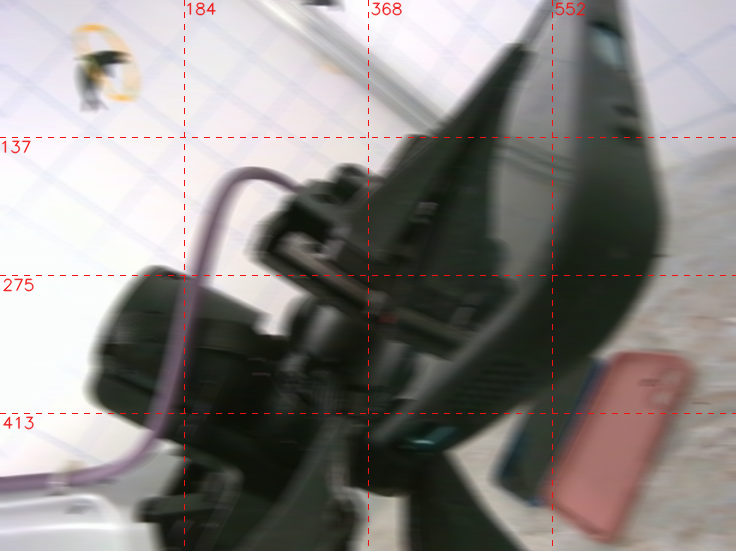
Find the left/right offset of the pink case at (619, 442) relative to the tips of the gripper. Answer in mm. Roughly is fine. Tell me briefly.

About 186 mm to the right, I think.

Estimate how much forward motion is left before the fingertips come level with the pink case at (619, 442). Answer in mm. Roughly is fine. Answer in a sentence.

It's 185 mm.

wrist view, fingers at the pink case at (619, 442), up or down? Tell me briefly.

Should be down.

